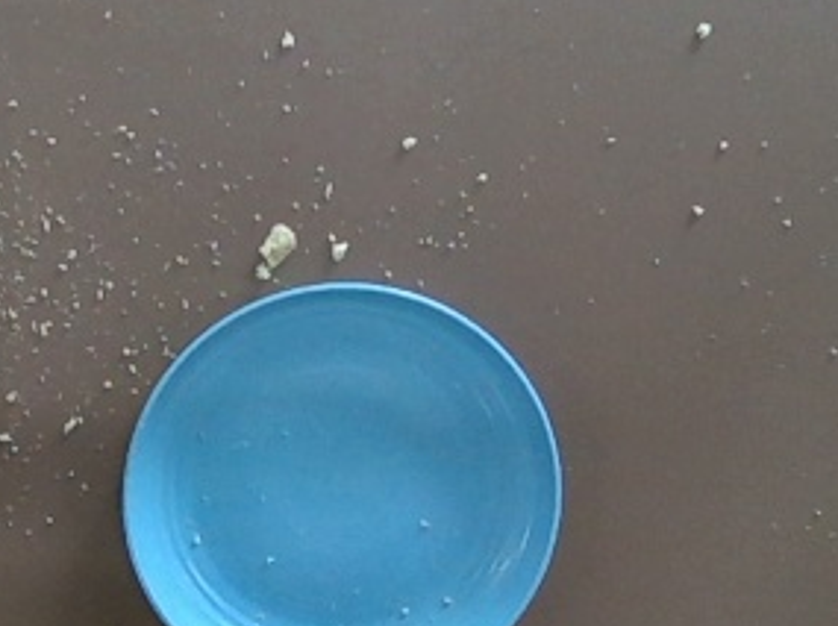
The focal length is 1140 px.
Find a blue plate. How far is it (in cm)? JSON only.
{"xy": [345, 486], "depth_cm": 53.0}
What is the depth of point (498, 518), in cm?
52.7
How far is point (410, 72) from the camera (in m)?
0.50
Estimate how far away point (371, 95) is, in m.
0.51
